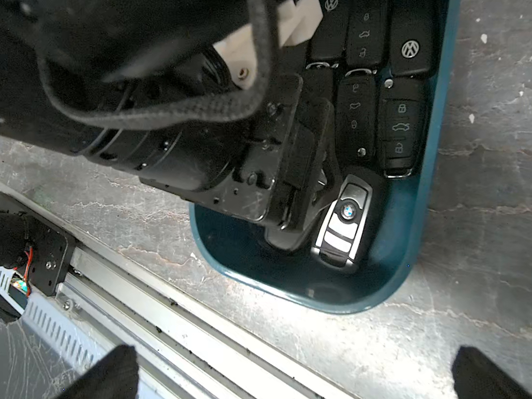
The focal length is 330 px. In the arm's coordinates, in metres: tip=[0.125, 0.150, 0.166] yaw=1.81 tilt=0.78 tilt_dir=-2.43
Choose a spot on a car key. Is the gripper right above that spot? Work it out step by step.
Car key: pixel (402, 96)
Where the gripper would land: (371, 308)
Offset right in the picture ≈ 0.018 m
Offset up in the picture ≈ 0.129 m
Picture right, in the arm's axes = (cos(yaw), sin(yaw)) = (cos(1.81), sin(1.81)) = (-0.237, 0.972)
Picture up, in the arm's axes = (-sin(yaw), cos(yaw)) = (-0.972, -0.237)
Move = offset right × picture right + offset up × picture up = 0.018 × (-0.237, 0.972) + 0.129 × (-0.972, -0.237) = (-0.130, -0.013) m
New position = tip + move = (0.125, 0.150) + (-0.130, -0.013) = (-0.005, 0.137) m
Length of the move = √((-0.130)² + (-0.013)²) = 0.131 m
Lined up (within 0.02 m)? 0.131 ≥ 0.02, so no
